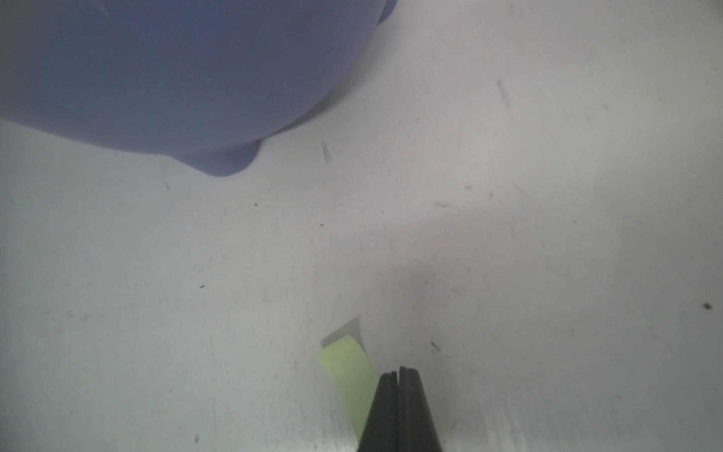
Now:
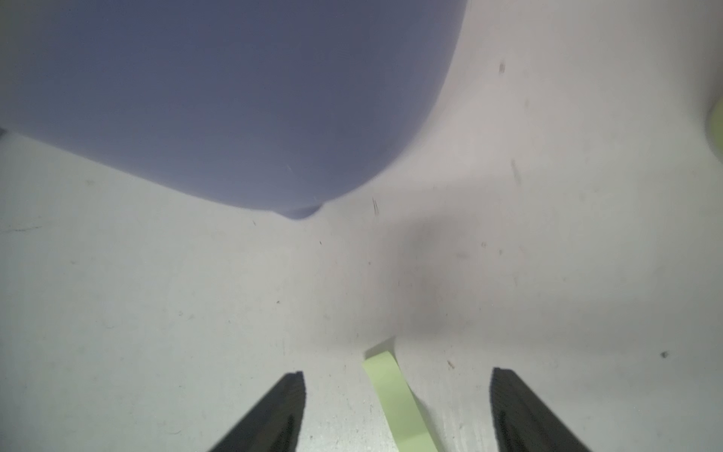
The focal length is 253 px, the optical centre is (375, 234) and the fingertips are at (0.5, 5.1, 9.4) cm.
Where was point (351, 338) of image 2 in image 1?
[302, 324]
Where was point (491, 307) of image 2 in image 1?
[484, 265]
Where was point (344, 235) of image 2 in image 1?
[286, 190]
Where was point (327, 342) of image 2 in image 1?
[271, 333]
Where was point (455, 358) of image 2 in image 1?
[441, 338]
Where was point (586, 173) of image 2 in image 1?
[596, 84]
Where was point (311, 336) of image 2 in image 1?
[248, 327]
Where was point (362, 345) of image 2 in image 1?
[318, 332]
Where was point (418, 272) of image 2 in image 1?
[386, 230]
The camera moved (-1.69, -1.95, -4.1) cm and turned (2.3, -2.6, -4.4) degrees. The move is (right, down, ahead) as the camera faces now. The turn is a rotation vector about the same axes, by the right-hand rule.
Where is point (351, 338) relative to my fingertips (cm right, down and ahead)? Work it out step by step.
In image 1: (302, 324)
Lens distortion: small
Without the rotation = (302, 324) rotated by (-2.3, 2.6, 4.4) degrees = (306, 329)
Disparity in x = 306 − 351 = -45 px
Pixels from centre = 306 − 375 = -69 px
Depth = (focal length × move right − pixels from centre × move ahead) / disparity = (253 × (-1.69) − (-69) × (-4.1)) / (-45) = (-427.57 − 282.9) / (-45) = -710.47 / (-45) = 15.8 cm
Right of the camera ≈ -1.6 cm
Down from the camera ≈ 6.0 cm
From the fingertips = (right, down, depth) − fingertips = (-1.6, 6.0, 15.8) − (0.5, 5.1, 9.4) = (-2.1, 0.9, 6.4) cm
Between the fingers? no
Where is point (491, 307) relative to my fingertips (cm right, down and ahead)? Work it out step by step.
In image 1: (484, 265)
Lens distortion: small, but non-square pixels can throw off triangulation
Depth by eye ≈ 15.7 cm
Right of the camera ≈ 7.1 cm
Down from the camera ≈ 4.2 cm
From the fingertips = (right, down, depth) − fingertips = (7.1, 4.2, 15.7) − (0.5, 5.1, 9.4) = (6.6, -0.9, 6.3) cm
Between the fingers? no
